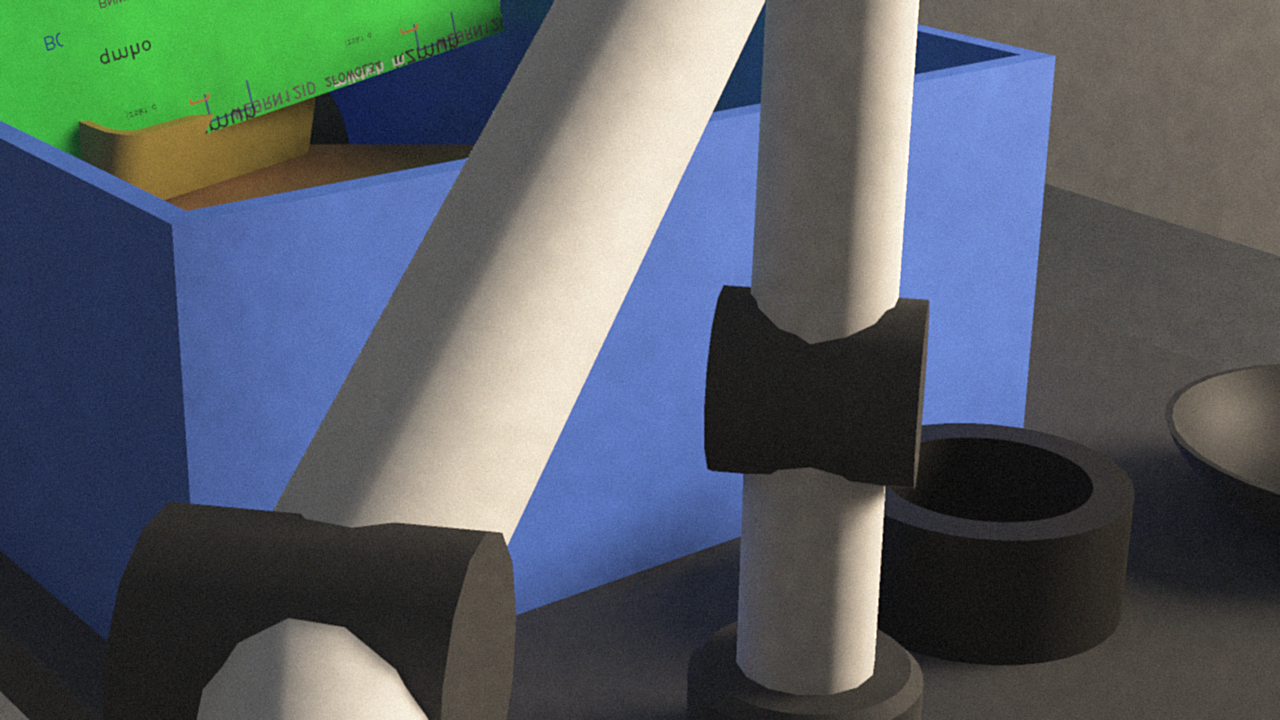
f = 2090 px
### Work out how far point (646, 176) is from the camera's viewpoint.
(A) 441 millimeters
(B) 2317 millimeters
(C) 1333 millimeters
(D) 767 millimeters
(A) 441 millimeters

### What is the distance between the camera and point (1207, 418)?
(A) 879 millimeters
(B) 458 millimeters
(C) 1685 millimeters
(A) 879 millimeters

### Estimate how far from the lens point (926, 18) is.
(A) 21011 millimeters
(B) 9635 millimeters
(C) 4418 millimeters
(C) 4418 millimeters

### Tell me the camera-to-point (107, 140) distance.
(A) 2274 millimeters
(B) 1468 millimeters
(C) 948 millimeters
(C) 948 millimeters

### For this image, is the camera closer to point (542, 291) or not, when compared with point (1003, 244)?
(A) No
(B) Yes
(B) Yes

